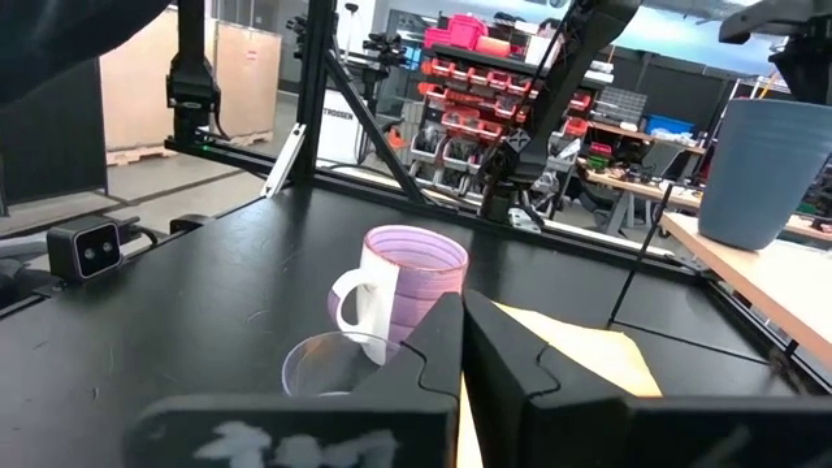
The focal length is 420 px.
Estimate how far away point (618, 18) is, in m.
0.55
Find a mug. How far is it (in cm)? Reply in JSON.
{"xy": [411, 271], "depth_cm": 30.7}
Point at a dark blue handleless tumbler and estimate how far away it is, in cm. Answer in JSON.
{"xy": [775, 134], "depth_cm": 33.4}
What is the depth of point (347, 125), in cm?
348.2
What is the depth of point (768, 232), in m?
0.35
